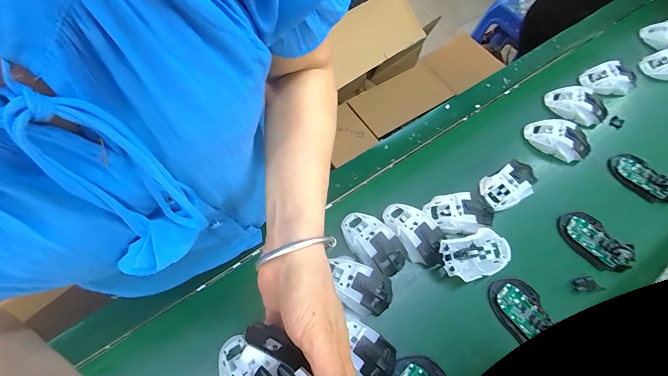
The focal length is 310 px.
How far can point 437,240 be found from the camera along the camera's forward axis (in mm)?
486

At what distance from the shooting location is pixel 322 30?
0.257 metres

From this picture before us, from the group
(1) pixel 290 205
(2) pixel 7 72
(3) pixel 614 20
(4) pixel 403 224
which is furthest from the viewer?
(3) pixel 614 20

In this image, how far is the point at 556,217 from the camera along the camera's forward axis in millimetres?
538

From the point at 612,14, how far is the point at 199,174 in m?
1.040

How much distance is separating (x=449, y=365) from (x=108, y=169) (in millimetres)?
468

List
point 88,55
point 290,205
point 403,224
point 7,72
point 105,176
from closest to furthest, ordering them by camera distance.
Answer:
point 7,72, point 88,55, point 105,176, point 290,205, point 403,224

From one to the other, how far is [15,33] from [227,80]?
89 mm

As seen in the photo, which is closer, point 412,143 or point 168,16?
point 168,16

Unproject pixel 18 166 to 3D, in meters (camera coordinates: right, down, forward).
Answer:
(-0.146, -0.010, 0.144)

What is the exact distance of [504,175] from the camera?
1.731ft

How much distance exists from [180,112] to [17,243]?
0.339 feet

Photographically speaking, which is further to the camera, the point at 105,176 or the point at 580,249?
the point at 580,249

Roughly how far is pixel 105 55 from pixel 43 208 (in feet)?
0.270

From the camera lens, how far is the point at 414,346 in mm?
443

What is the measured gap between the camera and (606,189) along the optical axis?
0.558 metres

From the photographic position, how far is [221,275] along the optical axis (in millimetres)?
479

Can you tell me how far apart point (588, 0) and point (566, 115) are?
26.71 inches

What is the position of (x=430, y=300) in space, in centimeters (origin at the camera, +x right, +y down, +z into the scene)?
(14.9, 17.4, 47.9)

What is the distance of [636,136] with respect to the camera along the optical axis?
0.610 metres

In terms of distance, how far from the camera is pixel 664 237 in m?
0.536

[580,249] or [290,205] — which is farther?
[580,249]

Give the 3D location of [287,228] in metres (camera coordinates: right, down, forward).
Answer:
(-0.034, 0.029, 0.227)
